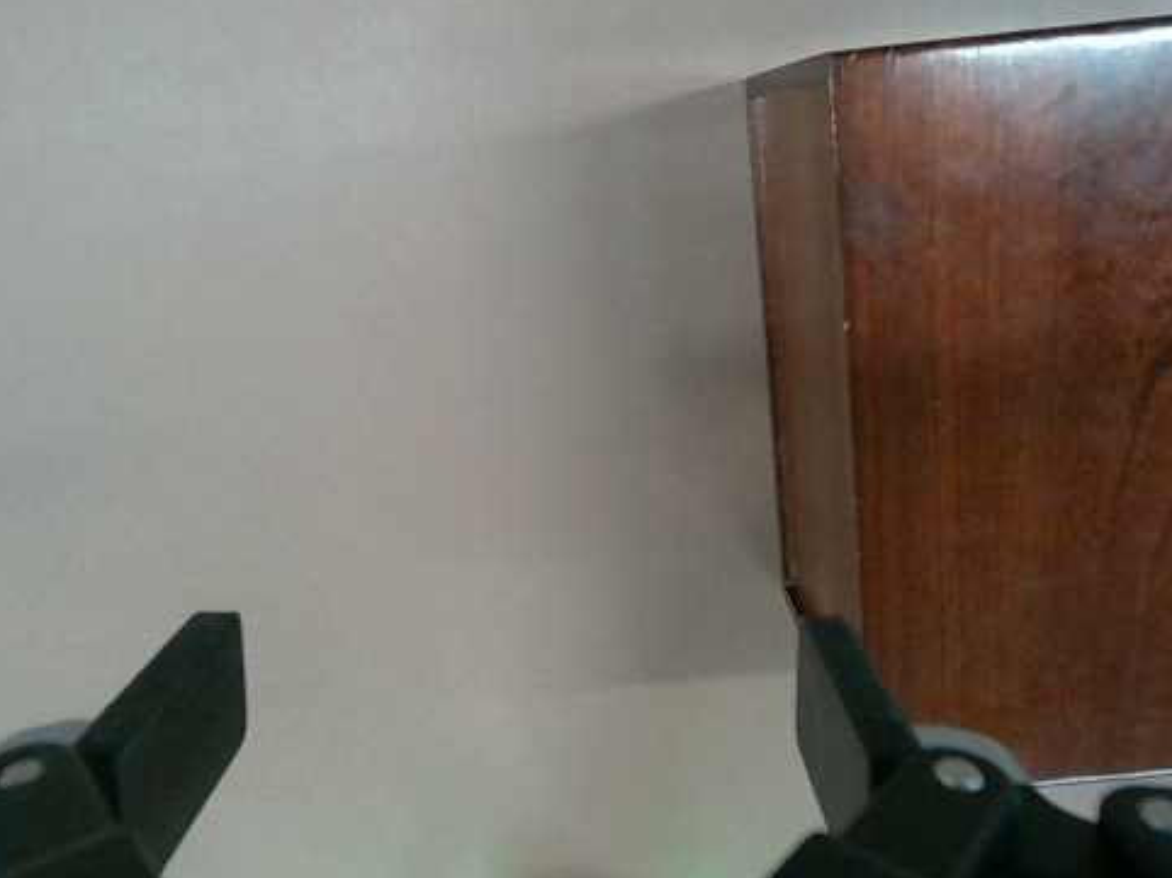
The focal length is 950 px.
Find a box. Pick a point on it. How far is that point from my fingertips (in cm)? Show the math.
Where the fingertips would meet: pixel (519, 666), depth ≈ 16.4 cm
Box: pixel (1080, 400), depth ≈ 40.4 cm
Ahead = object depth - fingertip depth = 40.4 - 16.4 = 24.0 cm
Right of the fingertips ≈ 22.7 cm
Down from the fingertips ≈ -2.3 cm
Total distance = √(ahead² + right² + down²) = √(24.0² + 22.7² + (-2.3)²) = 33.1 cm
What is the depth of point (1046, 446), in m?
0.41
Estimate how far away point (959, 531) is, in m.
0.41
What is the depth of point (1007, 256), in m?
0.39
